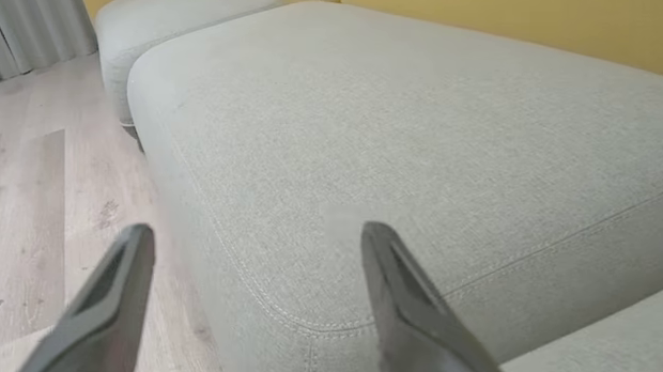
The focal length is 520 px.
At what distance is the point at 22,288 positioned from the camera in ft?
3.481

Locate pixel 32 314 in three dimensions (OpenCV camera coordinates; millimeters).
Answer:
(-602, 261, 970)

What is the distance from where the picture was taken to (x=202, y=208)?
577 mm

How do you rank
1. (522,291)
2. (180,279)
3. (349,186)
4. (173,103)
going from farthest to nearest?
(180,279)
(173,103)
(349,186)
(522,291)

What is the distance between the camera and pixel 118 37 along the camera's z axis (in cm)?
154.3

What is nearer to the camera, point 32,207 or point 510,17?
point 510,17

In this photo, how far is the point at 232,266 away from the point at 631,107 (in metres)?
0.431

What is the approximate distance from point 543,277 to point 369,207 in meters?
0.148

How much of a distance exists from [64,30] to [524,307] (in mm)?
3329

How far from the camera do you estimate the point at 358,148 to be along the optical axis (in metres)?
0.560

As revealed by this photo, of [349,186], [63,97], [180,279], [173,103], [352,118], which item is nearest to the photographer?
[349,186]

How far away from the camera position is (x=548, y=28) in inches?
32.74

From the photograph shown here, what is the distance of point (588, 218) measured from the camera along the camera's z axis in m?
0.455

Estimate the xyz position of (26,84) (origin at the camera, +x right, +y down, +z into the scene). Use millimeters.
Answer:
(-1713, -576, 2732)

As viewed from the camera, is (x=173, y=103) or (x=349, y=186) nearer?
(x=349, y=186)

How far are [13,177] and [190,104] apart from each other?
113.6 centimetres

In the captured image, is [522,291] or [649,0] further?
[649,0]

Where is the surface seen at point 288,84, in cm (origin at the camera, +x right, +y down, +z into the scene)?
(-6.5, -14.7, 76.1)

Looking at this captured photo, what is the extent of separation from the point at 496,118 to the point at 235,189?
28.3 cm

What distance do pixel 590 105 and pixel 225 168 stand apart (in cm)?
39.7

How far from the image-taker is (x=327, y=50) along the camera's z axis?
87.7 centimetres

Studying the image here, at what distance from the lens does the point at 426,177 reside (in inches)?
19.58

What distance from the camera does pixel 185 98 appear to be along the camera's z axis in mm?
844
